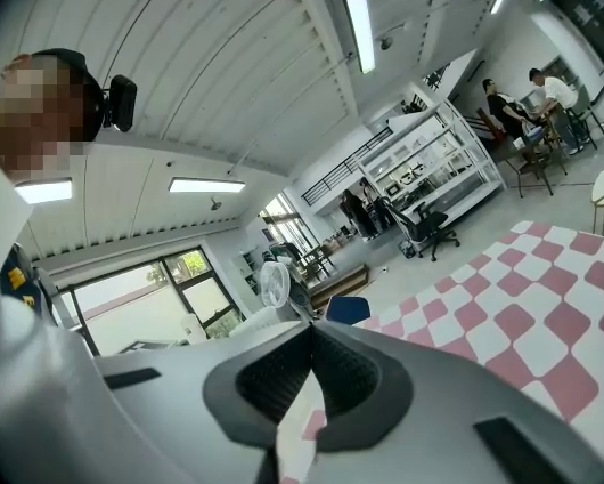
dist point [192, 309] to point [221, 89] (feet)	11.2
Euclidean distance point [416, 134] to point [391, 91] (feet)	11.3
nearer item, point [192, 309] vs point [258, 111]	point [258, 111]
